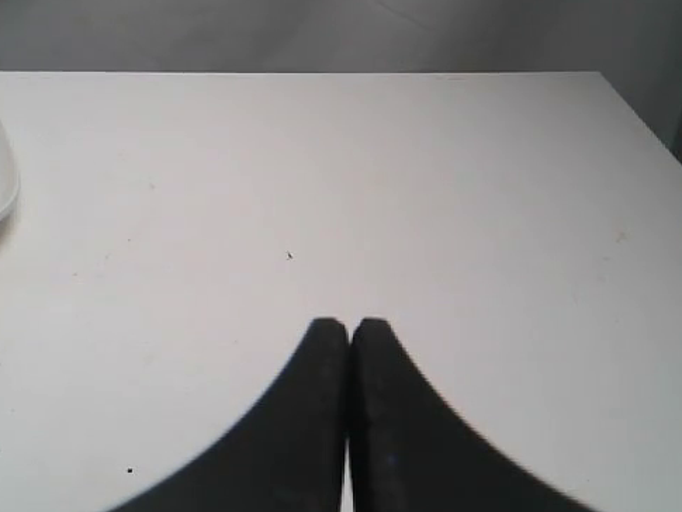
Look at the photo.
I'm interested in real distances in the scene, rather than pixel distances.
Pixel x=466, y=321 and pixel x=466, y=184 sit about 15.2 cm from each other.
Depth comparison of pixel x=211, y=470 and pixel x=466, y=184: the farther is pixel x=466, y=184.
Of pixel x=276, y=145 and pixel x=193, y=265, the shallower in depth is pixel x=193, y=265.
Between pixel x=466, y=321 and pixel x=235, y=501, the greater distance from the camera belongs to pixel x=466, y=321.
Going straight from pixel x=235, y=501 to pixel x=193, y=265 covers 38.1 cm.
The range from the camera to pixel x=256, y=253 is 44.7 cm.
